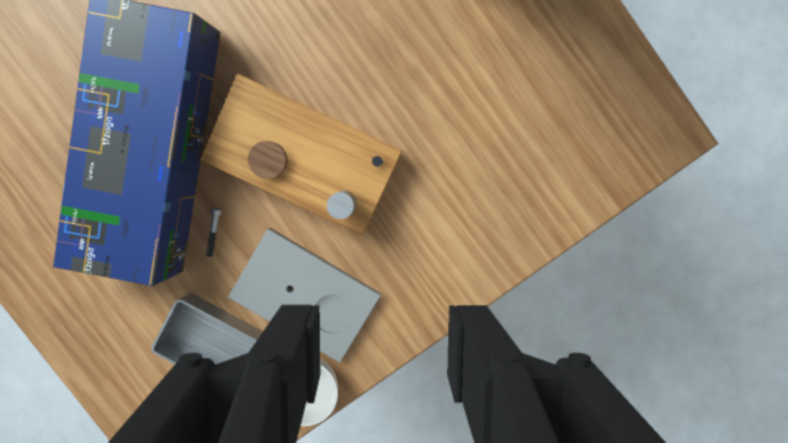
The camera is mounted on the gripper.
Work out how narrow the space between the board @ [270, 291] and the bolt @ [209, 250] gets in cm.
2.8

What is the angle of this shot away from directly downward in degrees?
5

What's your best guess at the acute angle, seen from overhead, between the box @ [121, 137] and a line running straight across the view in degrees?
79

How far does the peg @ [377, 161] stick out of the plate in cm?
0.6

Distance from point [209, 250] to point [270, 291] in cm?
6.0

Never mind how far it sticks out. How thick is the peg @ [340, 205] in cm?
1.9

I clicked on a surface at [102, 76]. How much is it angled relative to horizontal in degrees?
0

